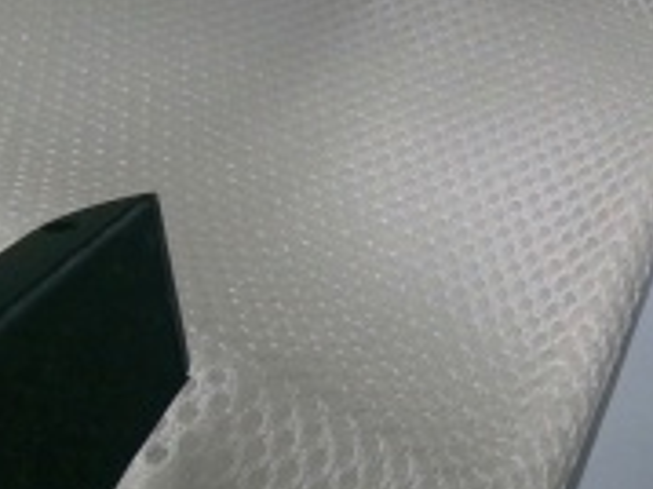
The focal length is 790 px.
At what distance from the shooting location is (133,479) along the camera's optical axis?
0.115 m

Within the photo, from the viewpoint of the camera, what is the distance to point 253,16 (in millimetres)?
191

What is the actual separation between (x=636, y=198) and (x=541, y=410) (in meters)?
0.051

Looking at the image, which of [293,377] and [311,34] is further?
[311,34]

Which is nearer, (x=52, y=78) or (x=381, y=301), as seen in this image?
(x=381, y=301)

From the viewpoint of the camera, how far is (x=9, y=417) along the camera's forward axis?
7.1 centimetres

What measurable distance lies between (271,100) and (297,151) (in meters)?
0.015

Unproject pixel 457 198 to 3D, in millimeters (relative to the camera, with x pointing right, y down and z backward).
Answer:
(27, -9, -160)

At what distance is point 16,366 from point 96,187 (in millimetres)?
88

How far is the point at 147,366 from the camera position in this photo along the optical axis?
0.293ft

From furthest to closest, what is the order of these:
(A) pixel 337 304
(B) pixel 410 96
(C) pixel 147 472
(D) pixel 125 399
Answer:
(B) pixel 410 96
(A) pixel 337 304
(C) pixel 147 472
(D) pixel 125 399

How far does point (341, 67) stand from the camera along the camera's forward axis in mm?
182

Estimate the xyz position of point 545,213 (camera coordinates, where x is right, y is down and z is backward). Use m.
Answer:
(0.044, -0.006, -0.156)

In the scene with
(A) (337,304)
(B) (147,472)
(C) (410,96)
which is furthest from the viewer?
(C) (410,96)

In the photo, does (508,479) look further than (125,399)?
Yes

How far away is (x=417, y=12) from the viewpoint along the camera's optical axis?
189 mm

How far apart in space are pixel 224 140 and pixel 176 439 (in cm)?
7.2

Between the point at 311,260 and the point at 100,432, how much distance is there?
7.3 centimetres

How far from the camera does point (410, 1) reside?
0.191m

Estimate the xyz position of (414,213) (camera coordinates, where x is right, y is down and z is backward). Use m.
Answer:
(0.018, -0.006, -0.159)

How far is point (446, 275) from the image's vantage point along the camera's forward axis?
15.1 centimetres

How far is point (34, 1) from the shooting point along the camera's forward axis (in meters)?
0.190
